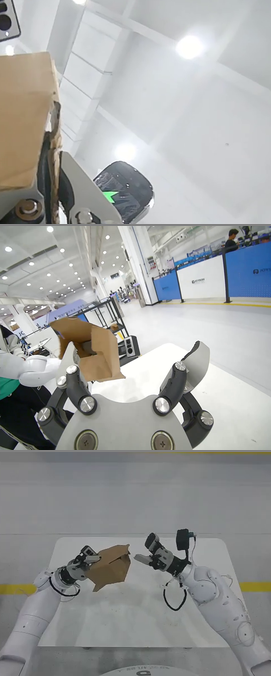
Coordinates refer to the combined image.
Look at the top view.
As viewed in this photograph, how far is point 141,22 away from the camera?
4.863 m

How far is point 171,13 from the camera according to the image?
469.0 cm

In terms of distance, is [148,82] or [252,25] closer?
[252,25]

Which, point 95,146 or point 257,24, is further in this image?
point 95,146

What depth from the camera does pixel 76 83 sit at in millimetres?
5138

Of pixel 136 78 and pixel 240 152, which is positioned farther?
pixel 136 78

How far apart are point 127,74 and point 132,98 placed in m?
0.477

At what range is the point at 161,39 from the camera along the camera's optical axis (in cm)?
470.4

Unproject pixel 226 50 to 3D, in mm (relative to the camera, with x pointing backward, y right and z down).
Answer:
(-4452, 1347, -913)

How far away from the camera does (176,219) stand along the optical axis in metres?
4.640

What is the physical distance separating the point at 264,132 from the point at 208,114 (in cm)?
81.5

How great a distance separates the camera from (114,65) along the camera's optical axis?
504.2cm

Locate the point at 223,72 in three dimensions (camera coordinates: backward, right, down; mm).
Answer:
(-4446, 1319, -580)

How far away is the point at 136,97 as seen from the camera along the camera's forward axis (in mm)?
4941

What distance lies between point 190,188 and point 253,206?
0.943 meters

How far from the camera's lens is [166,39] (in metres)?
4.680

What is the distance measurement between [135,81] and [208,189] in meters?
2.313

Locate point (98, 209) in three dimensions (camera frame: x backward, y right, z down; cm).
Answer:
(-9.2, -1.3, 3.8)

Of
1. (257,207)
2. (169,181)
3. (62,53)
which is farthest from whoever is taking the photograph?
(62,53)

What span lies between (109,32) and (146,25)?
656 millimetres

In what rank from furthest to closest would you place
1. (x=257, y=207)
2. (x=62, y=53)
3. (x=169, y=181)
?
1. (x=62, y=53)
2. (x=169, y=181)
3. (x=257, y=207)

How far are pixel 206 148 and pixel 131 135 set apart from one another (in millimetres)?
1306

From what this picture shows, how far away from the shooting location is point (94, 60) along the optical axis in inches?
195.66
